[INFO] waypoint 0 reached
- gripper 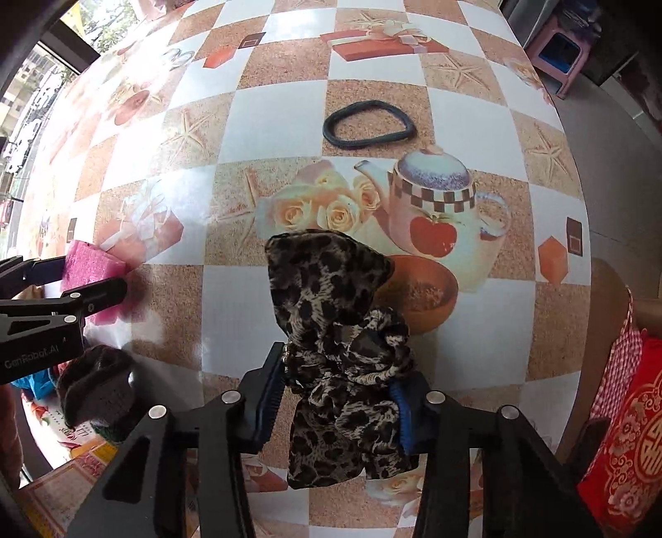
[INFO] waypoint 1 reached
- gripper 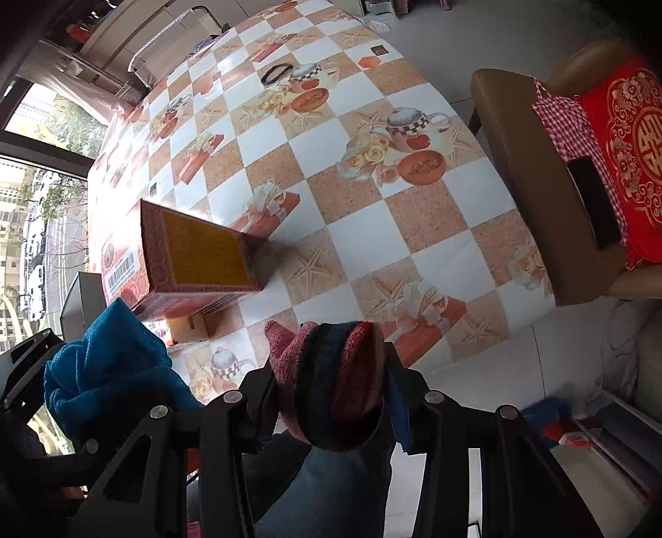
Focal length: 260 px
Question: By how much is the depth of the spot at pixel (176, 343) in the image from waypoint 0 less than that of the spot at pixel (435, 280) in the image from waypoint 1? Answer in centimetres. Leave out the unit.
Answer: 9.5

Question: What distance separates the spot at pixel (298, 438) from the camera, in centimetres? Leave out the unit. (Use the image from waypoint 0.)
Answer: 8.5

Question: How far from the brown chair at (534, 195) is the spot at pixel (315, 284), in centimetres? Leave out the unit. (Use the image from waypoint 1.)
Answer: 36.7

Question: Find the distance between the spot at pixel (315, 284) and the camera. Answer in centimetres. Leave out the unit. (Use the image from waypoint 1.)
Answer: 26.1

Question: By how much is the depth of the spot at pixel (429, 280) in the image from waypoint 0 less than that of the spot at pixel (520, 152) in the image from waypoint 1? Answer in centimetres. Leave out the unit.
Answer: 17.1

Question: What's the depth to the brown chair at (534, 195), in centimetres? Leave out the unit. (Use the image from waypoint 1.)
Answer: 29.5

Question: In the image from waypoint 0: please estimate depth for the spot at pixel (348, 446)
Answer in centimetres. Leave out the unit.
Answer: 8.8

